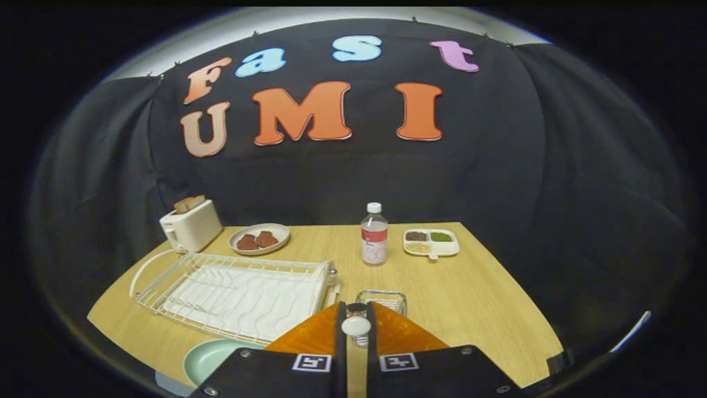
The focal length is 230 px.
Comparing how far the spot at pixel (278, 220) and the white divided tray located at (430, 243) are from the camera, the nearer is the white divided tray located at (430, 243).
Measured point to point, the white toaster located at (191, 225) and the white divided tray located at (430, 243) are 73 cm apart.
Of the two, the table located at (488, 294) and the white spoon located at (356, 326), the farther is the table.
